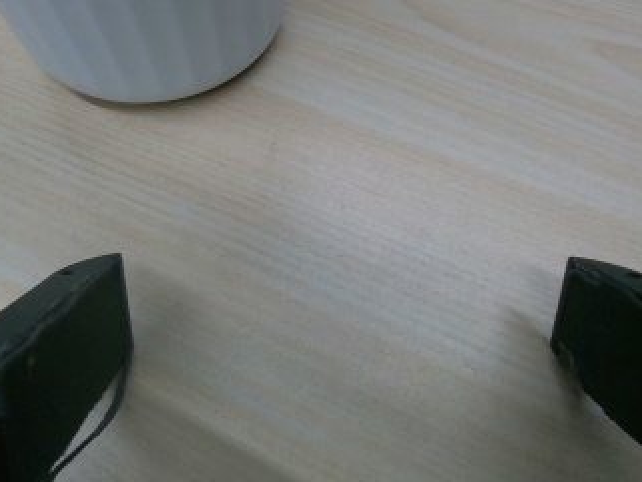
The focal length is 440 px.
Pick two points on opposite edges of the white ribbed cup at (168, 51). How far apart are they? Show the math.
Real span ≈ 6.3 cm
Edge pixels: (29, 51), (261, 51)
Apparent span = 261 - 29 = 232 px
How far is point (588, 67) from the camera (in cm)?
13.9
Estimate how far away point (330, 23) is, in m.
0.148
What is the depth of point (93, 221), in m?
0.113
